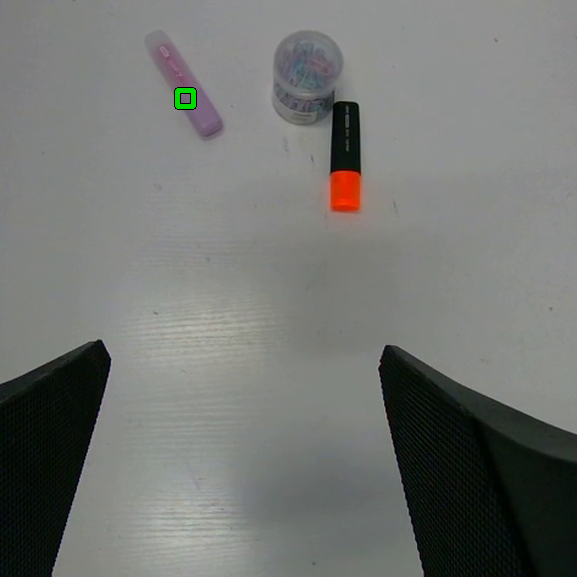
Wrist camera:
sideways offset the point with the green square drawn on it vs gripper 6.8 cm to the left
